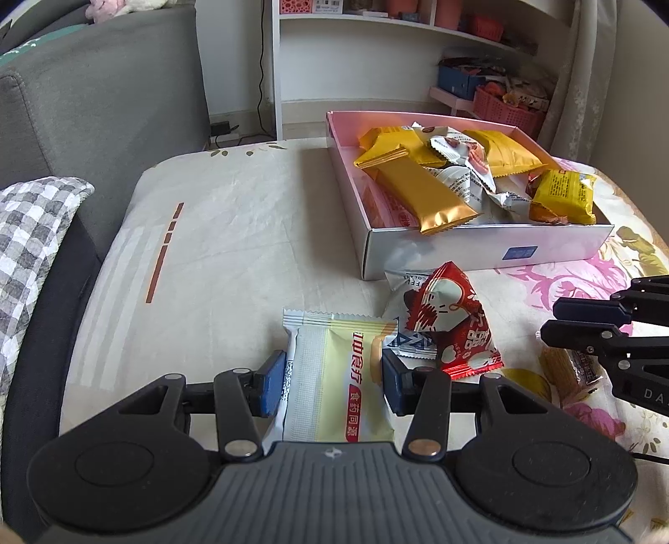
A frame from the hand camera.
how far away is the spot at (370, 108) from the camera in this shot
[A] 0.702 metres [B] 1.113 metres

B

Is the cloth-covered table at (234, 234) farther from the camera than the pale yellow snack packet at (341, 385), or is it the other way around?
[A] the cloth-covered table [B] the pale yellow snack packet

A

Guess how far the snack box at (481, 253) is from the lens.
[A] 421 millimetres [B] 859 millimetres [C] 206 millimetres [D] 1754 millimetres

C

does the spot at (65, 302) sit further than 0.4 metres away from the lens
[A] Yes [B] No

B

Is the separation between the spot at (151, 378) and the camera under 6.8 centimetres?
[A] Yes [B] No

B

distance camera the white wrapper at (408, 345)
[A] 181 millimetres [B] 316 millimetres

A

